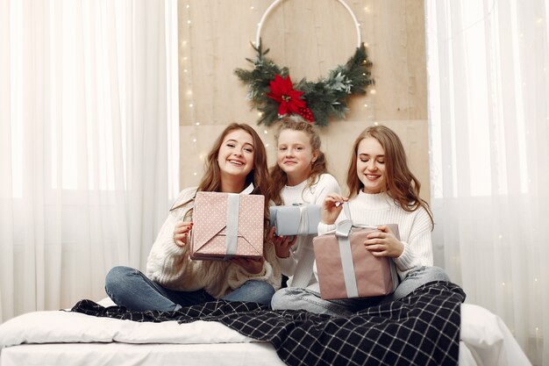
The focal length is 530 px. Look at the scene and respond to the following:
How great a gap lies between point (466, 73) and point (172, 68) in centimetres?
165

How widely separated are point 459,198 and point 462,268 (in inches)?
13.7

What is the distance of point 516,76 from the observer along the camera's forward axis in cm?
249

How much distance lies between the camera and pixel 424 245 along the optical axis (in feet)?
6.49

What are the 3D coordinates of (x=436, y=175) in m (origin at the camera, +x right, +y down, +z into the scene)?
(0.89, -0.04, 2.89)

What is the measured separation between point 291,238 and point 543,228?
1153 millimetres

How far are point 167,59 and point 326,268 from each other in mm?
1872

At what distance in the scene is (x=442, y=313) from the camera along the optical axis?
1.44 metres

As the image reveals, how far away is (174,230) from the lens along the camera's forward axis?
1931 mm

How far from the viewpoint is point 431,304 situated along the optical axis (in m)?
1.48

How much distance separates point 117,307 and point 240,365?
2.00 ft

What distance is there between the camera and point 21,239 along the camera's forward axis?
2711 mm

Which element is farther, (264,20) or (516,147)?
(264,20)

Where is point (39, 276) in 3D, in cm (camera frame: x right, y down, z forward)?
(-119, 47, 268)

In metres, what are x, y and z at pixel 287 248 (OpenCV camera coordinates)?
(0.05, 0.26, 2.11)

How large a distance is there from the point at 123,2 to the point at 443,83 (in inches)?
71.2

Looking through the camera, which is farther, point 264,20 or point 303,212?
point 264,20

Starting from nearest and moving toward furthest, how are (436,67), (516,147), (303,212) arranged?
1. (303,212)
2. (516,147)
3. (436,67)

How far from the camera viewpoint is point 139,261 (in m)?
2.93

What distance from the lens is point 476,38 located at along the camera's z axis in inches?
104

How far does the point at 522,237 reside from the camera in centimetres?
246

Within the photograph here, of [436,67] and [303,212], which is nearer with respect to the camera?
[303,212]

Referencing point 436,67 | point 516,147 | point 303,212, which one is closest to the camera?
point 303,212
